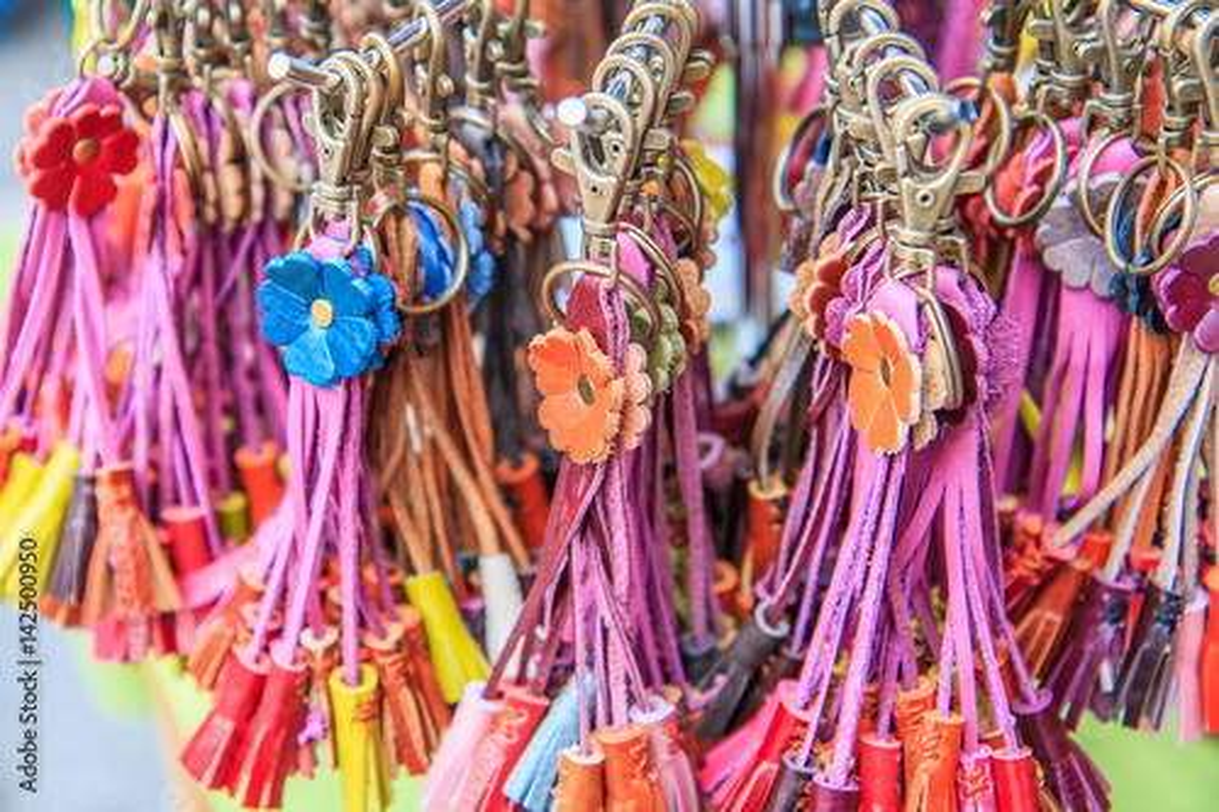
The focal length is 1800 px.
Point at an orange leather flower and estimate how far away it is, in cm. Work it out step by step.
Location: (881, 381)
Endpoints: (871, 313), (893, 452)
Apparent size = sqrt((893 - 871)^2 + (452 - 313)^2) = 141 px
Actual size ≈ 3.0 cm
Distance = focal length * actual size / apparent size = 1800 * 3.0 / 141 = 38.3 cm
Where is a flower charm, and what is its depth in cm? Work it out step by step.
Location: (327, 315)
Endpoints: (266, 274), (381, 359)
Apparent size = sqrt((381 - 266)^2 + (359 - 274)^2) = 143 px
Actual size ≈ 3.3 cm
Distance = focal length * actual size / apparent size = 1800 * 3.3 / 143 = 41.5 cm
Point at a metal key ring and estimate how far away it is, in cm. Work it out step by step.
Location: (1122, 201)
Endpoints: (1125, 271), (1176, 159)
Apparent size = sqrt((1176 - 1125)^2 + (271 - 159)^2) = 123 px
Actual size ≈ 2.8 cm
Distance = focal length * actual size / apparent size = 1800 * 2.8 / 123 = 41.0 cm
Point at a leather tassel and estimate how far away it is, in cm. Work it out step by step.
Location: (127, 562)
Endpoints: (113, 466), (140, 657)
Apparent size = sqrt((140 - 113)^2 + (657 - 466)^2) = 193 px
Actual size ≈ 5.1 cm
Distance = focal length * actual size / apparent size = 1800 * 5.1 / 193 = 47.6 cm
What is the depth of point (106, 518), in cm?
47.5
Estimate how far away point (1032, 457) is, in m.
0.488
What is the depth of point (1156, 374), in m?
0.435
